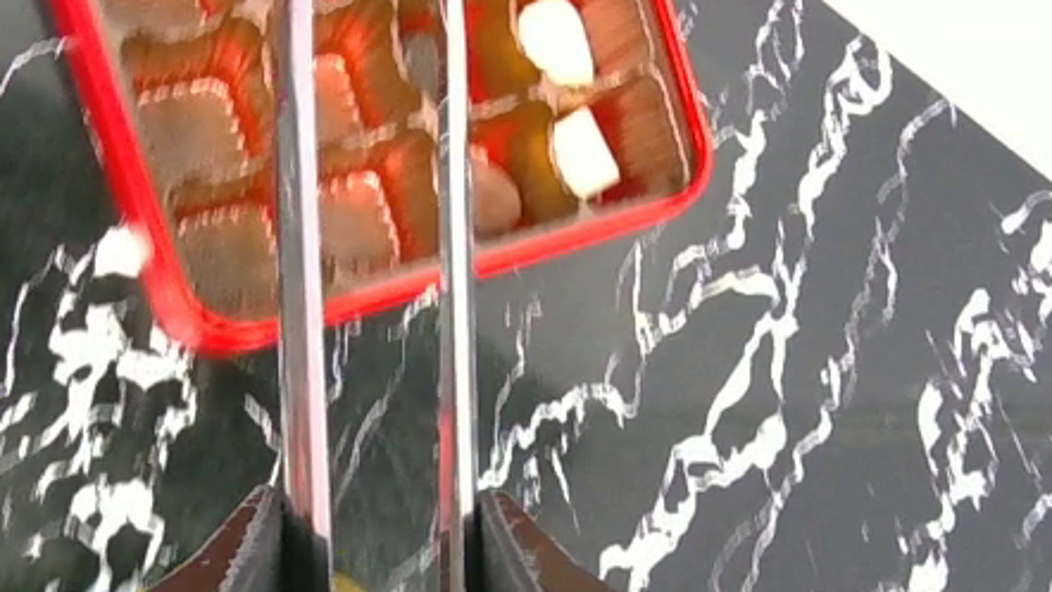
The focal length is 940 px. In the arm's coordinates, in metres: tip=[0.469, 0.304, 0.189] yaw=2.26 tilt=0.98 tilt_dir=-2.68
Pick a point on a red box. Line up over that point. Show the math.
Red box: pixel (512, 127)
Going straight down, the gripper lands at: (226, 484)
Offset right in the picture ≈ 0.090 m
Offset up in the picture ≈ 0.119 m
Picture right, in the arm's axes = (cos(yaw), sin(yaw)) = (cos(2.26), sin(2.26)) = (-0.636, 0.772)
Picture up, in the arm's axes = (-sin(yaw), cos(yaw)) = (-0.772, -0.636)
Move = offset right × picture right + offset up × picture up = 0.090 × (-0.636, 0.772) + 0.119 × (-0.772, -0.636) = (-0.149, -0.006) m
Target = tip + move = (0.469, 0.304) + (-0.149, -0.006) = (0.320, 0.298) m
Distance to move = √((-0.149)² + (-0.006)²) = 0.149 m
Lined up to begin with (within 0.02 m)? 0.149 ≥ 0.02, so no
